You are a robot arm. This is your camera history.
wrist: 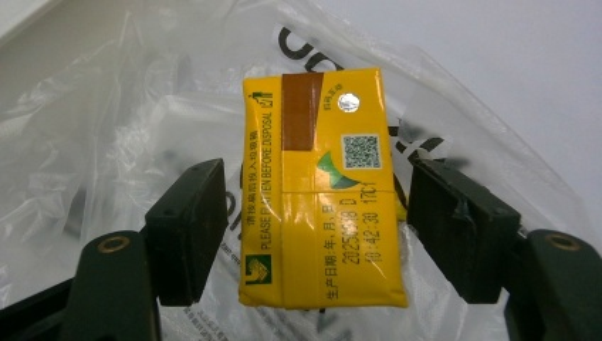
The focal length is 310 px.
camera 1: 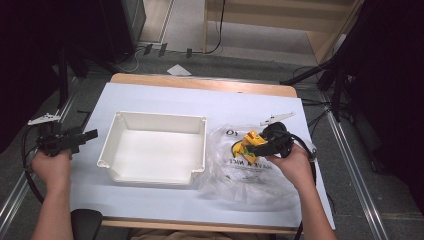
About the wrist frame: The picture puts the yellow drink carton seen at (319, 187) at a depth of eight centimetres.
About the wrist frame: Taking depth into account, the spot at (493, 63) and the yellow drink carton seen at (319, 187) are nineteen centimetres apart.
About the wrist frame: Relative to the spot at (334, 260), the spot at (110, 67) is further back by nine centimetres.
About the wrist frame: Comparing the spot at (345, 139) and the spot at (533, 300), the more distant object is the spot at (345, 139).
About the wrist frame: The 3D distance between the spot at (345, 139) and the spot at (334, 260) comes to three centimetres.
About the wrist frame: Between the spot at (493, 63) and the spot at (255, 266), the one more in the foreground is the spot at (255, 266).
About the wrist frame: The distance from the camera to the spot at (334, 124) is eight centimetres.
